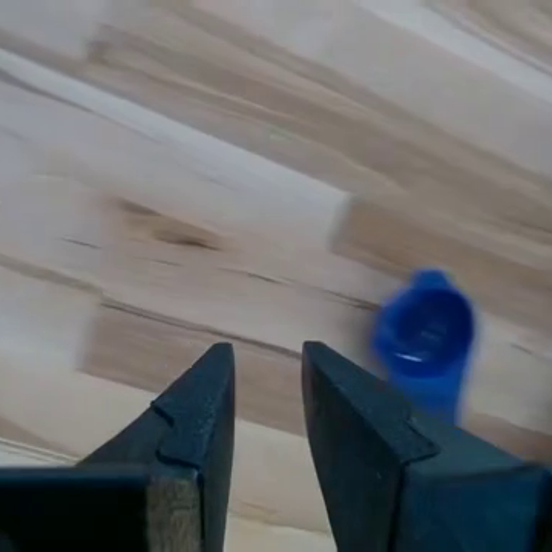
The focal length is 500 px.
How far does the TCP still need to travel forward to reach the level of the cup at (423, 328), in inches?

5.5 in forward.

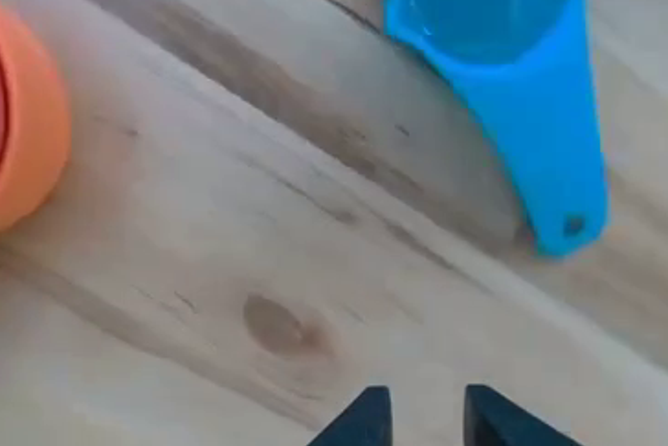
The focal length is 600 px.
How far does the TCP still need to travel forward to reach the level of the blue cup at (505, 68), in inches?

4.3 in forward.

